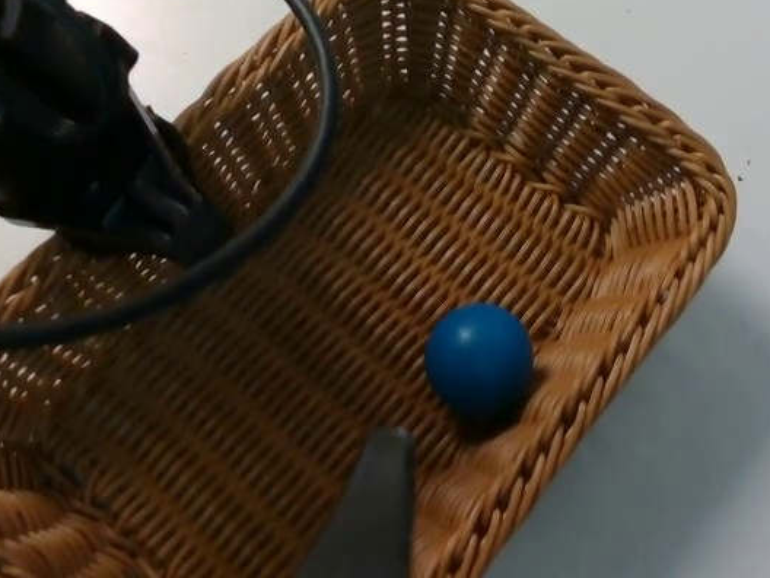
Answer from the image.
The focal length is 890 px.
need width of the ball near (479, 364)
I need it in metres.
0.043 m
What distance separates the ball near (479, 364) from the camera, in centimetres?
33.9 cm
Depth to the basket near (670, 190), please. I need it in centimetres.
36.2 cm
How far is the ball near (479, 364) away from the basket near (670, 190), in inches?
4.2 in
